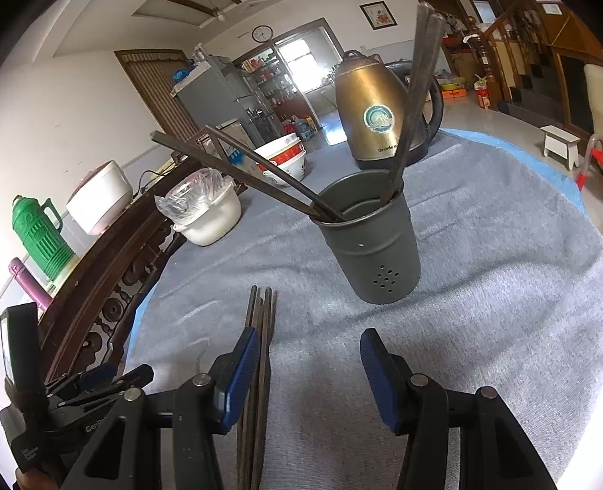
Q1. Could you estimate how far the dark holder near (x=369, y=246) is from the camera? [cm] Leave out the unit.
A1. 17.5

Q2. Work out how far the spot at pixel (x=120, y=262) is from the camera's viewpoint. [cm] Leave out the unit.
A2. 50.9

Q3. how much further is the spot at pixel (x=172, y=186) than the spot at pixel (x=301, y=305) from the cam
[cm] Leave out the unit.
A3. 48.9

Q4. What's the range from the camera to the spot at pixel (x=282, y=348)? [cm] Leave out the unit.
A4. 22.7

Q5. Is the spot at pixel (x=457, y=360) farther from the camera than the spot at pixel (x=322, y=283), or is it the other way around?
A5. spot at pixel (x=322, y=283)

